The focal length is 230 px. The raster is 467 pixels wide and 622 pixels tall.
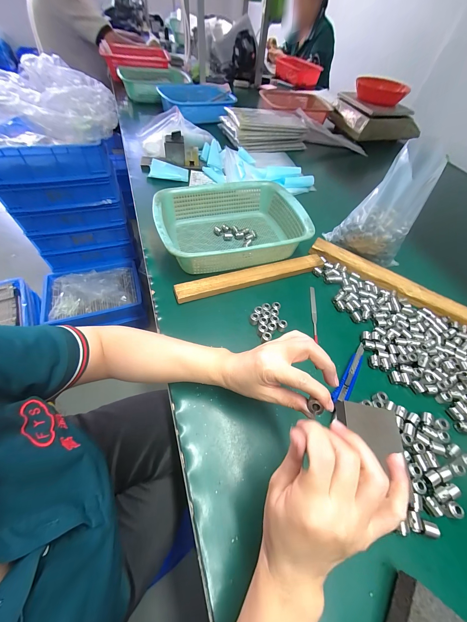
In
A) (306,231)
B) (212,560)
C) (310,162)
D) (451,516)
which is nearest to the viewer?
(212,560)

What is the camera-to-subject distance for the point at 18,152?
72.5 cm

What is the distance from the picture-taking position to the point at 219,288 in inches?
16.95

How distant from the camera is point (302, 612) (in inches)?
6.43

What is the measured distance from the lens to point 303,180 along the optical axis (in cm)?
70.2

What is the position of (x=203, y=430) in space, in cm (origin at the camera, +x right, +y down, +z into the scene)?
(-3.9, 15.8, 30.3)

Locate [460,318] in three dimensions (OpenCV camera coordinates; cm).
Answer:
(42.0, 1.5, 42.9)

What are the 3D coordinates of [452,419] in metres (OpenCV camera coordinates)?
(0.319, 0.159, 0.334)

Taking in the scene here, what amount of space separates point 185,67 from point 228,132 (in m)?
0.62

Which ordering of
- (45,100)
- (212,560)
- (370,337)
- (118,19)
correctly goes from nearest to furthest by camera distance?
(212,560) → (370,337) → (45,100) → (118,19)

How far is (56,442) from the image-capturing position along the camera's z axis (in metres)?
0.22

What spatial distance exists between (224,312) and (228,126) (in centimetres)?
75.0

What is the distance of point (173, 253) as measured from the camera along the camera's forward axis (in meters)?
0.39

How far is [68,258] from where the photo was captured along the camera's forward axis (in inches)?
41.10

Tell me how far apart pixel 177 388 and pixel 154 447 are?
10.6 cm

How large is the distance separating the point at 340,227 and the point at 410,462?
1.454 ft

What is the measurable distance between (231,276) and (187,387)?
0.22 metres

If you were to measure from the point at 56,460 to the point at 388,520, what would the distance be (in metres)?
0.27

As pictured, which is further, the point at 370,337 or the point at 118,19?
the point at 118,19

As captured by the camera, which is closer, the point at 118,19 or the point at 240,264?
the point at 240,264

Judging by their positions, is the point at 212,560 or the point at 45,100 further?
the point at 45,100

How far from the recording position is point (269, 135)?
32.19 inches

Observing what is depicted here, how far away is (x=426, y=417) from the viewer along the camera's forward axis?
32.4cm
